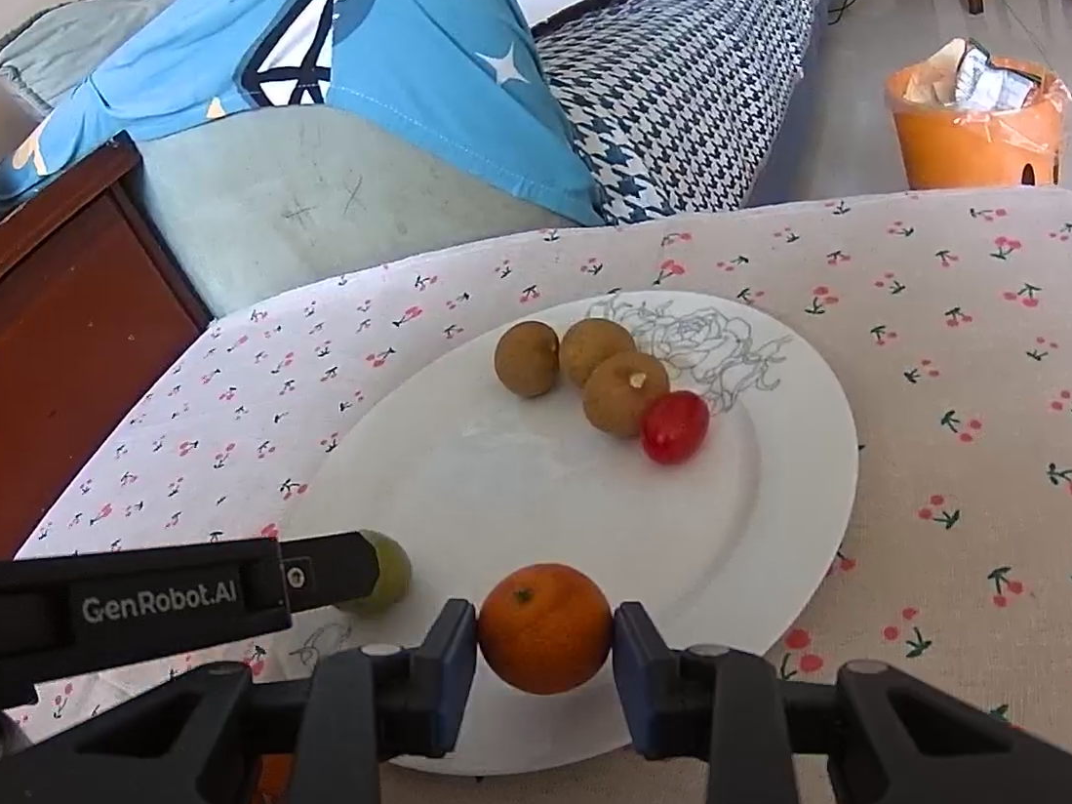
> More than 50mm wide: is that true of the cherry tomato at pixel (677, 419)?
No.
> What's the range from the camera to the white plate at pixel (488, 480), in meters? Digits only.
0.262
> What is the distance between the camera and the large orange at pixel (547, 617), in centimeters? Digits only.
13.2
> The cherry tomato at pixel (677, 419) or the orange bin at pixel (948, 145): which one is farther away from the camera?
orange bin
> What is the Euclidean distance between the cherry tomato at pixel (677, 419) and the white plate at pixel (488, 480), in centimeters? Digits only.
7.5
